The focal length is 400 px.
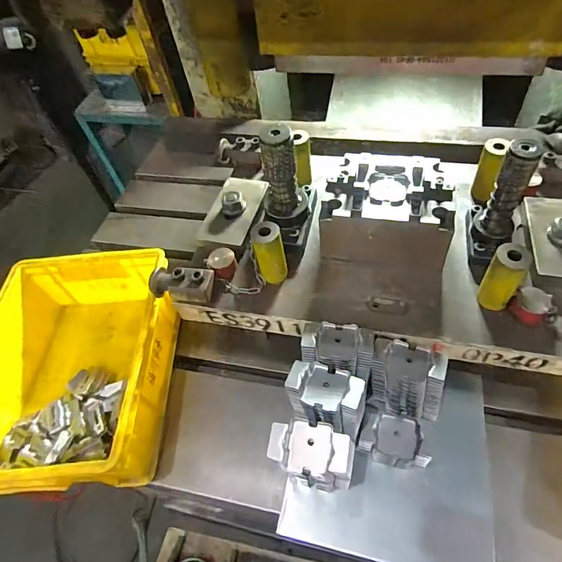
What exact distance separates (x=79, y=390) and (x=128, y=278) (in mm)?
196

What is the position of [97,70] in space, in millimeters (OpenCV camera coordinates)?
(-625, -725, 1370)

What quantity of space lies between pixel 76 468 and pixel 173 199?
58.5 centimetres

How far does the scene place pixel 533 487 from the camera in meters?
0.537

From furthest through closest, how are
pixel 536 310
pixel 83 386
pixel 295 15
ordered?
pixel 83 386, pixel 536 310, pixel 295 15

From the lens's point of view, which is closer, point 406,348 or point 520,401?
point 406,348

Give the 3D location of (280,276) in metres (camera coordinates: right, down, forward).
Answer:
(0.000, -0.008, 0.606)

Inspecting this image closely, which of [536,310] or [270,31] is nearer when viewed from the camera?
[270,31]

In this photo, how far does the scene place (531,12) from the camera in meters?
0.273

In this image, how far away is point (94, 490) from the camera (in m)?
1.605

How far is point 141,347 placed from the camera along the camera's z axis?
0.581 m

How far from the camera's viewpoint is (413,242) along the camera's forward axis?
58.4 centimetres

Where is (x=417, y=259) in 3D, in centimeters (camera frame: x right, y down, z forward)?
(20.3, -3.3, 58.9)

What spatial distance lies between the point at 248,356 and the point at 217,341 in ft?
0.191

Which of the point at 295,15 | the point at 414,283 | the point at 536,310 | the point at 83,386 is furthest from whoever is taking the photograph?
the point at 83,386

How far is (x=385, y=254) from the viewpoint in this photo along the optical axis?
0.586 meters

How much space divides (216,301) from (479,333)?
366mm

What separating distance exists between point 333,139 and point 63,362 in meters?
0.719

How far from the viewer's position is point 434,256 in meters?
0.579

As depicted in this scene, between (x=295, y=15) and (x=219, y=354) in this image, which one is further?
(x=219, y=354)

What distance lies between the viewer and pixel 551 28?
27.5 centimetres

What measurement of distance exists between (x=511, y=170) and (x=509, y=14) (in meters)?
0.240

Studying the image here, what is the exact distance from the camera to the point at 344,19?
0.317m
